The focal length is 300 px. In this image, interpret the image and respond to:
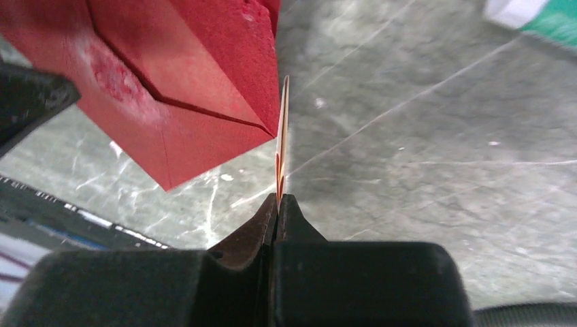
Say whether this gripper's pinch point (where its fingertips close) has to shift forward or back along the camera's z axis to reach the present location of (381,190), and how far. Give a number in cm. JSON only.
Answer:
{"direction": "forward", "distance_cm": 5.0}

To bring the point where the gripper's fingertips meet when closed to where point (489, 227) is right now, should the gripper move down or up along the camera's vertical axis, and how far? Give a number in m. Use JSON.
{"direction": "down", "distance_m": 0.026}

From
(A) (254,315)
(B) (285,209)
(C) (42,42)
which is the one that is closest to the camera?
(A) (254,315)

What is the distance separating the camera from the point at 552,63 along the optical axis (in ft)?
0.431

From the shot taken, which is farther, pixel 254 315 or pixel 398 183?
pixel 398 183

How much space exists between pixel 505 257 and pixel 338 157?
0.497 feet

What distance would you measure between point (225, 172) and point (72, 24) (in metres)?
0.124

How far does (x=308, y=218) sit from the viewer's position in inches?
9.11

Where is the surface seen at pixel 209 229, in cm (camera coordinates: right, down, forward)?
(-7.7, 6.1, 27.0)

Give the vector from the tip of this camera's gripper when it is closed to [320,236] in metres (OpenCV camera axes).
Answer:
(0.014, 0.004, -0.060)

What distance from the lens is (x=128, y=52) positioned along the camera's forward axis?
0.166m

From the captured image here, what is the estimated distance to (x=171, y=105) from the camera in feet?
0.597

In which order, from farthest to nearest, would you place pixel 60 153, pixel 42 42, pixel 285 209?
1. pixel 60 153
2. pixel 42 42
3. pixel 285 209

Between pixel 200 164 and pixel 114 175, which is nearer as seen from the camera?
pixel 200 164

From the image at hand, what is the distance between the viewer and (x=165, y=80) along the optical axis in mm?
172

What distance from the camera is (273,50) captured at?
145 millimetres

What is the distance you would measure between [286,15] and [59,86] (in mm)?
115

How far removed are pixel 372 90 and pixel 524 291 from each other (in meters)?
0.220

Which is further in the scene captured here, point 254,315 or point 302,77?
point 302,77

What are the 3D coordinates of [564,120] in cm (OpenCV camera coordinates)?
(13.5, -2.1, 14.6)

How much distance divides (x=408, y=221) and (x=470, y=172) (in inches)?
2.22

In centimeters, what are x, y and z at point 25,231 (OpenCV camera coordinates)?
(-31.2, 8.0, 34.0)

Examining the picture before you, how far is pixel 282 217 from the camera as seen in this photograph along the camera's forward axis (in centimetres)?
10.7

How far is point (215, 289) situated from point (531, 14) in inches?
5.42

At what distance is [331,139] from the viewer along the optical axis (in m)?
0.181

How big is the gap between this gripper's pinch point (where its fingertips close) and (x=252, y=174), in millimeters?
69

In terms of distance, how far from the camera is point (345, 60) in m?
0.149
